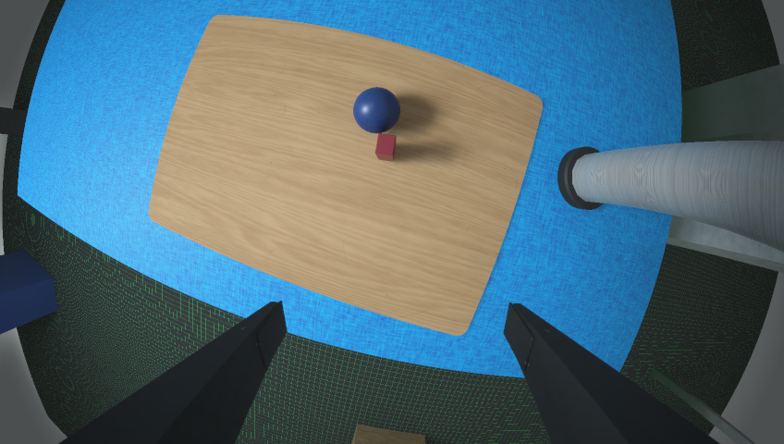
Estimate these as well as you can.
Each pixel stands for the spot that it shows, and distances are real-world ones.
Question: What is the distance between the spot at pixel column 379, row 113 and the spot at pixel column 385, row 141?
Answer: 4 centimeters

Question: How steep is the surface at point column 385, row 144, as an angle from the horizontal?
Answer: 0 degrees

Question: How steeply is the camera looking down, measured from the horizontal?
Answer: 84 degrees

